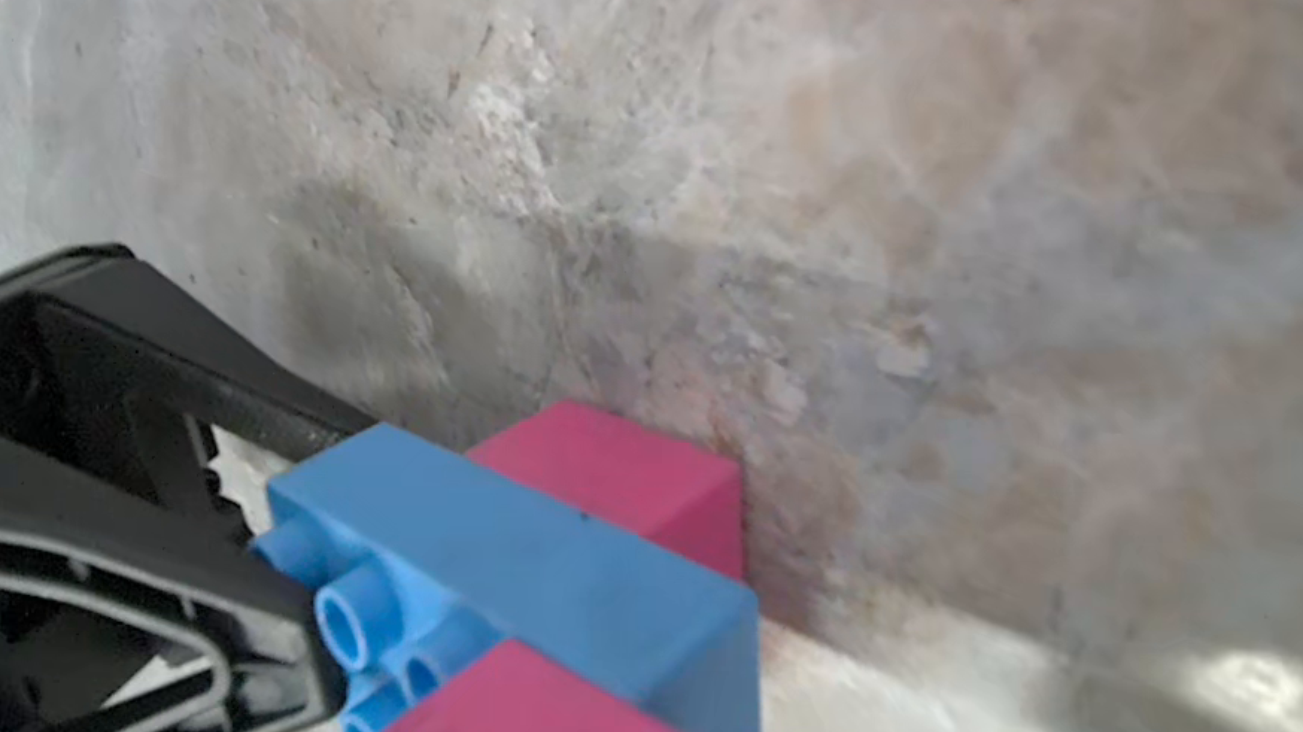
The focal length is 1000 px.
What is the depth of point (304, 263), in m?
0.188
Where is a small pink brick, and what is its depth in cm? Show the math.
Pixel: (611, 467)
Endpoints: (518, 424), (742, 523)
Size in pixels = √((742 - 518)² + (523 - 424)²) = 245 px
Real size ≈ 3.3 cm
Depth = focal length × real size / size in pixels = 1000 × 3.3 / 245 = 13.5 cm
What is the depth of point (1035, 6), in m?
0.087
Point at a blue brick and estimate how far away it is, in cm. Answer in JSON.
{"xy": [442, 561], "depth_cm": 10.8}
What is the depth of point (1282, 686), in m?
0.087
